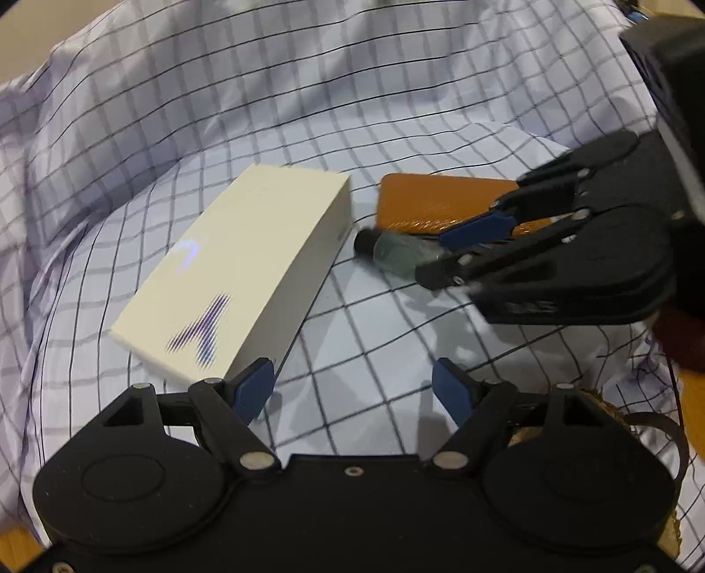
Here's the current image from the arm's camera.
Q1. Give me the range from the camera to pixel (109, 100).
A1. Approximately 24.3 cm.

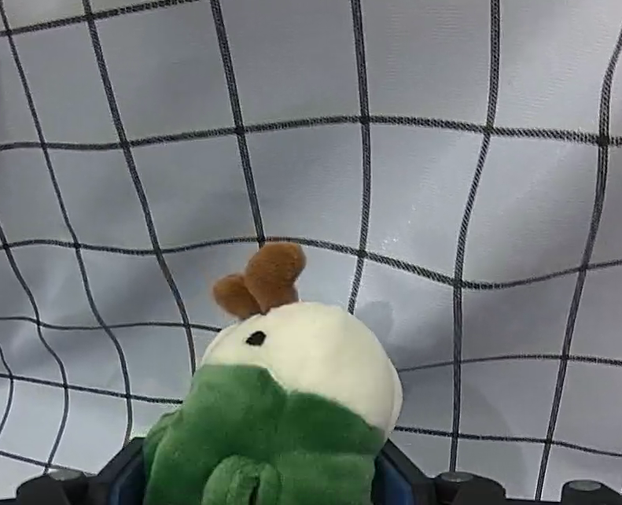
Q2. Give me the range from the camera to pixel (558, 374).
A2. Approximately 17.4 cm.

